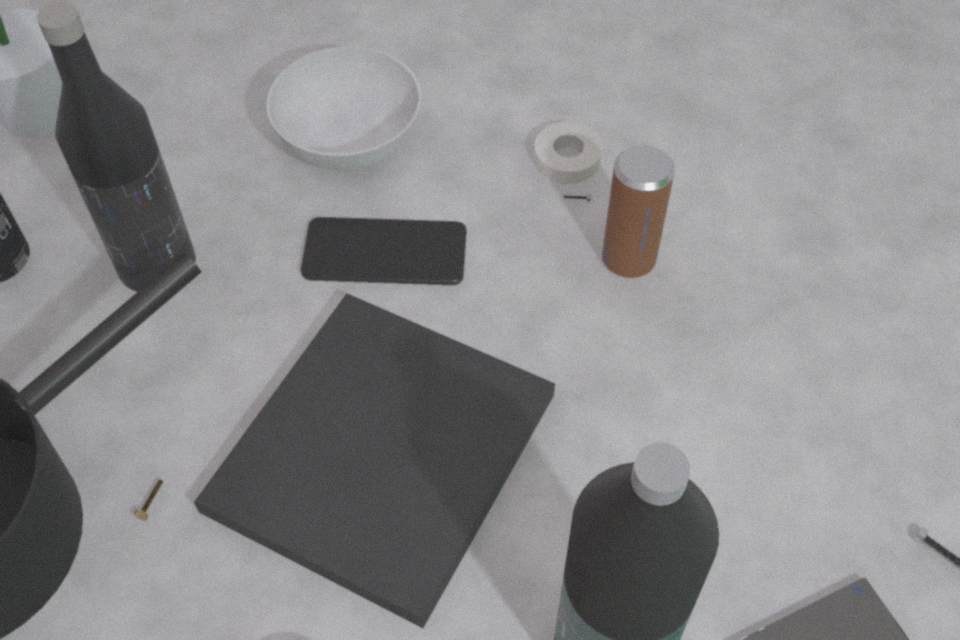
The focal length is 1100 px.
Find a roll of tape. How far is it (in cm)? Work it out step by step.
Pixel: (568, 165)
Edge pixels: (534, 153), (601, 153)
Size in pixels = 601 - 534 = 67 px
True size ≈ 6.8 cm
Depth = focal length * true size / size in pixels = 1100 * 6.8 / 67 = 111.6 cm
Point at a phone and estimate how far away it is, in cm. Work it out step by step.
Pixel: (384, 251)
Edge pixels: (304, 248), (464, 253)
Size in pixels = sqrt((464 - 304)^2 + (253 - 248)^2) = 160 px
True size ≈ 15.6 cm
Depth = focal length * true size / size in pixels = 1100 * 15.6 / 160 = 107.2 cm
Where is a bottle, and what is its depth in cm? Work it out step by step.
Pixel: (113, 157)
Edge pixels: (65, 160), (149, 122)
Size in pixels = sqrt((149 - 65)^2 + (160 - 122)^2) = 92 px
True size ≈ 7.4 cm
Depth = focal length * true size / size in pixels = 1100 * 7.4 / 92 = 88.5 cm
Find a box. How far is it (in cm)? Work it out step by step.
Pixel: (379, 456)
Edge pixels: (306, 568), (439, 333)
Size in pixels = sqrt((439 - 306)^2 + (568 - 333)^2) = 270 px
True size ≈ 24.1 cm
Depth = focal length * true size / size in pixels = 1100 * 24.1 / 270 = 98.2 cm
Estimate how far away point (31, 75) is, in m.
1.09
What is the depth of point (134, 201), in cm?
94.6
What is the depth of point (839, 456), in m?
0.94
